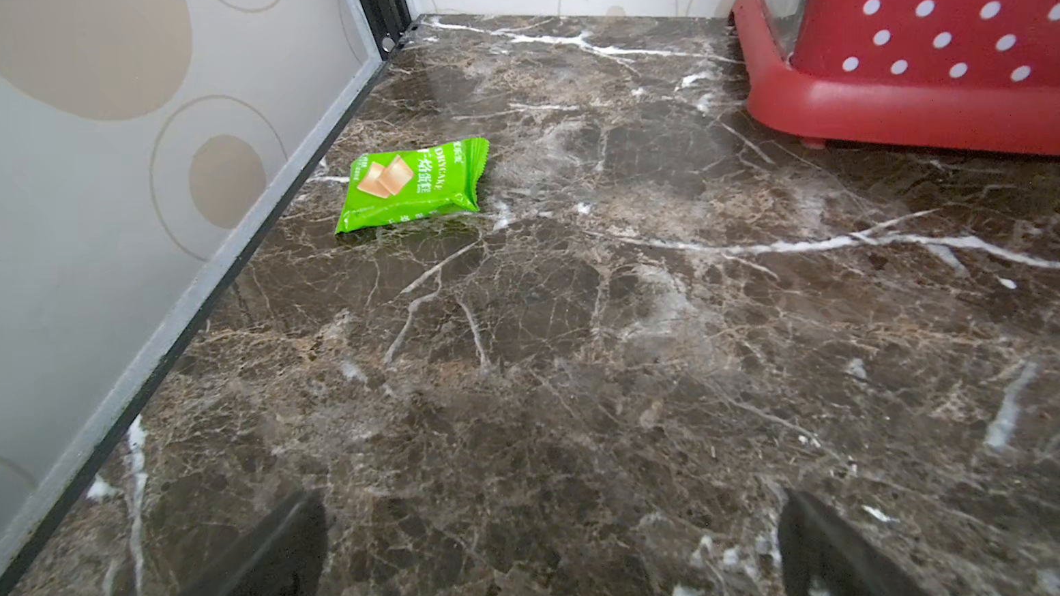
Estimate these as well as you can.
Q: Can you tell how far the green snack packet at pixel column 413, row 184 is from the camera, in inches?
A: 9.6 in
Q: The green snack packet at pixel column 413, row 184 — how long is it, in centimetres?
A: 7.7 cm
